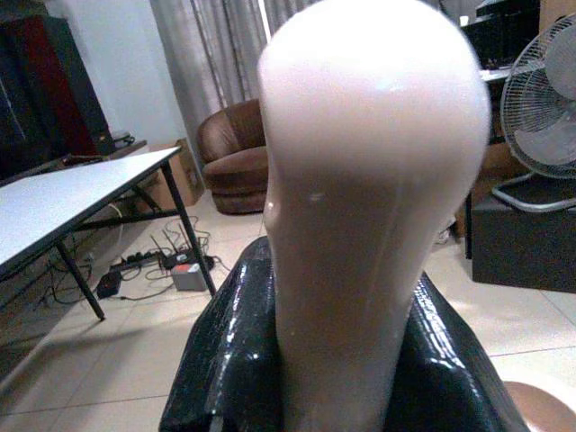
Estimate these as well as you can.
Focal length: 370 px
Could you estimate how far the surface at 300,381 is from the camera (centimeters)? No need to be exact. Use a full sentence.
Answer: The photo places the surface at 300,381 at a depth of 6 cm.
Work out how far the surface at 501,110 is from the camera's viewpoint. (in centimeters) No need to be exact. Use a full sentence.
Answer: In camera coordinates, the surface at 501,110 has a depth of 97 cm.
Tell me how far into the scene the surface at 238,289 sits, measured from the camera. (in centimeters) No need to be exact. Tell me briefly.
Answer: The surface at 238,289 sits 7 cm from the camera.
Estimate how far from the lens the surface at 546,296 is. (in centimeters) No need to be exact. Use a full sentence.
Answer: Seen from the camera, the surface at 546,296 lies at a depth of 109 cm.
From the camera's point of view, which is nearer: the surface at 328,394 or the surface at 553,118? Use a full sentence.
Answer: Of the surface at 328,394 and the surface at 553,118, the lower depth value goes to the surface at 328,394.
